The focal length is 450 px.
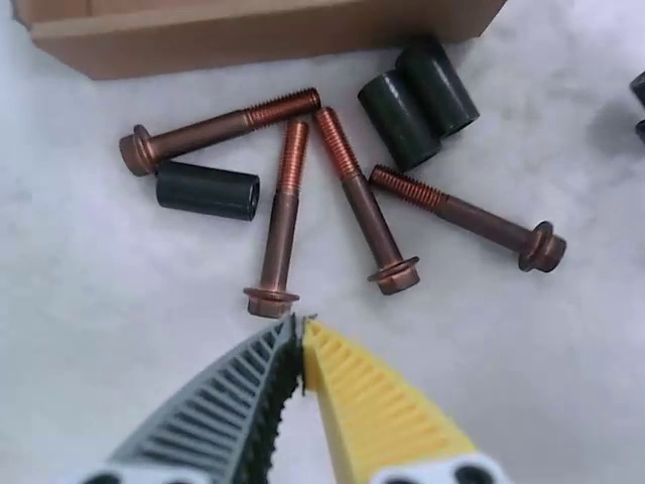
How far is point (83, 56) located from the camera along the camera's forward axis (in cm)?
15.7

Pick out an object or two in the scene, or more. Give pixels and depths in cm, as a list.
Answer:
- box wall (253, 35): 15.8 cm

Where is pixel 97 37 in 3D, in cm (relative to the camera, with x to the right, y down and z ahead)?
(-7.1, -6.4, 14.4)

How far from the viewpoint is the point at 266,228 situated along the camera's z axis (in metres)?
0.181

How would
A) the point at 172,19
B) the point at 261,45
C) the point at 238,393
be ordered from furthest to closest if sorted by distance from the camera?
the point at 261,45, the point at 172,19, the point at 238,393

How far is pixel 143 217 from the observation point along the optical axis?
180mm

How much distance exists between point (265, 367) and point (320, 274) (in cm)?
7.7

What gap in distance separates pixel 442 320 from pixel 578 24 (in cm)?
13.4

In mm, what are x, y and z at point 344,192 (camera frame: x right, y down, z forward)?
(9, -20, 182)

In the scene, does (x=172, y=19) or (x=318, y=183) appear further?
(x=318, y=183)

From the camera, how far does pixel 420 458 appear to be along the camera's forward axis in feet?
0.269

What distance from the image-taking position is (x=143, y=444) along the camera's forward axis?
0.082 m

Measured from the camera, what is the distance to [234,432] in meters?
0.086

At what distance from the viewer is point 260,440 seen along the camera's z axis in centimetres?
8.9

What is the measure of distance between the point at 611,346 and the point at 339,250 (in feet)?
0.378

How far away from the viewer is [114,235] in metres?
0.180

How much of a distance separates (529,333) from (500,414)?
34 mm

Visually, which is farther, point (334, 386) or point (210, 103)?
point (210, 103)
